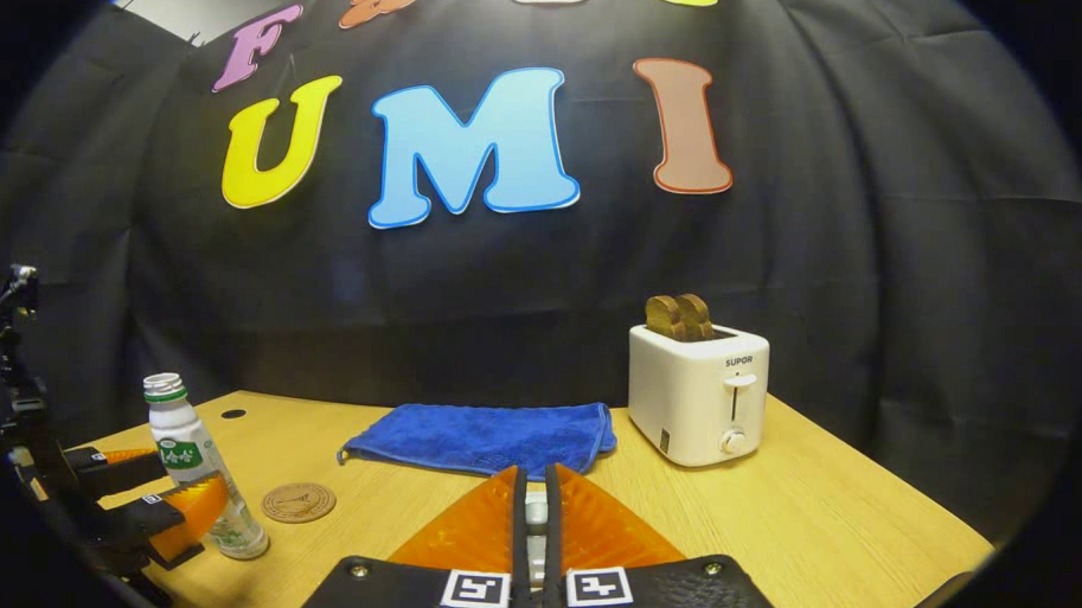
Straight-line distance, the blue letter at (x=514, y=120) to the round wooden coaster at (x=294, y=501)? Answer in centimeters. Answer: Approx. 71.0 cm
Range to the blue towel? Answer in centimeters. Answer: Approx. 45.2 cm
